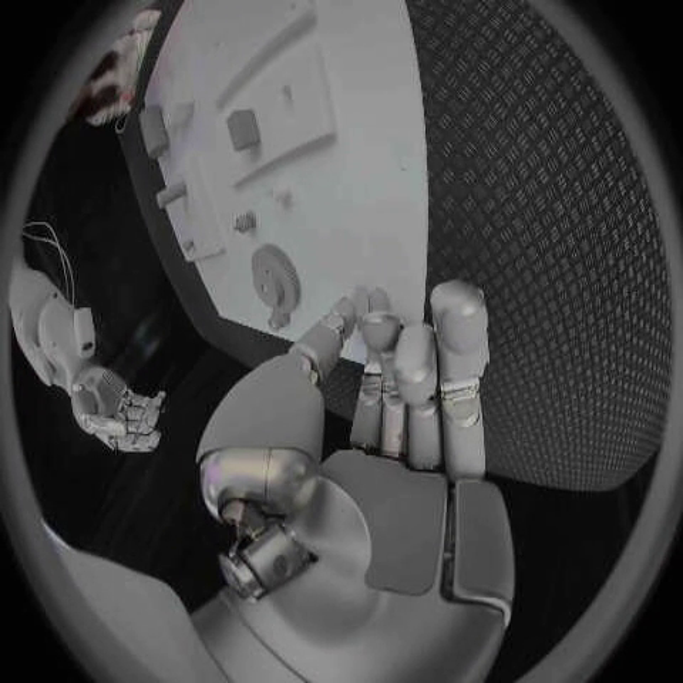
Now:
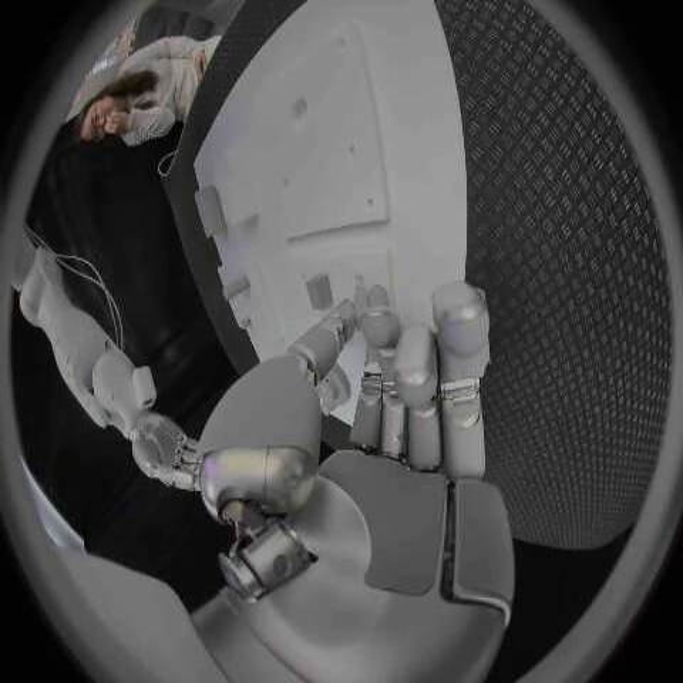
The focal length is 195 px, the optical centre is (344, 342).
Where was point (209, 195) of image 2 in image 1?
[153, 111]
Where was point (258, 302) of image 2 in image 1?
[197, 208]
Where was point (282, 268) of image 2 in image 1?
[216, 146]
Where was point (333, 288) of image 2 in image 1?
[261, 120]
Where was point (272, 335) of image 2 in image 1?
[215, 247]
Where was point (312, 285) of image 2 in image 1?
[232, 114]
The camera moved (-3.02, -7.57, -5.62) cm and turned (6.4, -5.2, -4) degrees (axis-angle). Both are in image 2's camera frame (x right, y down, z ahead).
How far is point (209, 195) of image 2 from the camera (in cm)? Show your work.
Match in image 1: (153, 111)
Lens distortion: too large to triangulate
Depth by eye ≈ 20.6 cm
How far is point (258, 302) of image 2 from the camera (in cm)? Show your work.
Match in image 1: (197, 208)
Lens distortion: too large to triangulate
Depth by eye ≈ 26.1 cm
